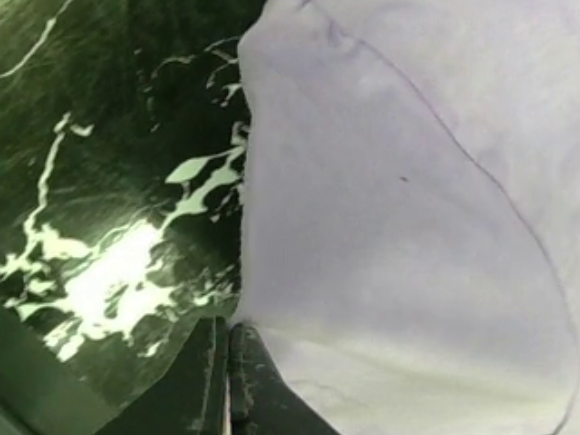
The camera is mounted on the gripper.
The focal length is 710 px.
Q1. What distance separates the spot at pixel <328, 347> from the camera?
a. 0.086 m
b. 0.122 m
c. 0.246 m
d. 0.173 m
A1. c

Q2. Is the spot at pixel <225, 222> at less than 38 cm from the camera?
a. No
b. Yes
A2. b

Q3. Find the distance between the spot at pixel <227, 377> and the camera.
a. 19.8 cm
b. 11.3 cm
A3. b

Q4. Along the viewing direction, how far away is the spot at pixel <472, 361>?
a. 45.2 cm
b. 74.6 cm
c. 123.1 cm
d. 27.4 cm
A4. d

